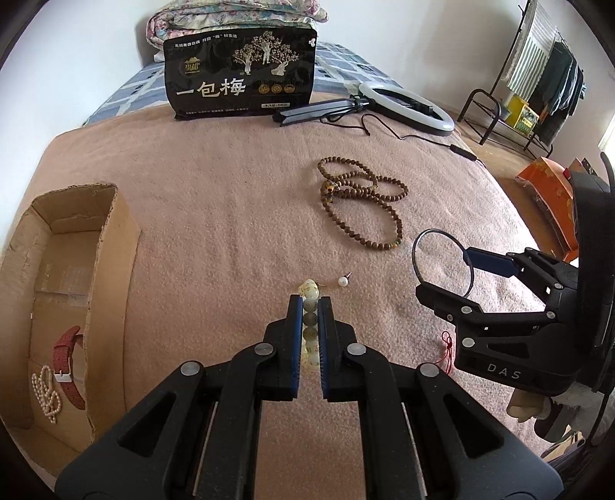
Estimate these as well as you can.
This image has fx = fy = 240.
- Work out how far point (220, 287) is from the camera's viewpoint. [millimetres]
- 187 millimetres
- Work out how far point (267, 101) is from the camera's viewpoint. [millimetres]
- 331 millimetres
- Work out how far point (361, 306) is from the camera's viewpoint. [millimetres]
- 195 millimetres
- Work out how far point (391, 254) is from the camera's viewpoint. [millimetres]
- 231 millimetres
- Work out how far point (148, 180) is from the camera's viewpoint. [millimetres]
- 240 millimetres
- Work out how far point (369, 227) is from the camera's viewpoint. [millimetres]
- 245 millimetres
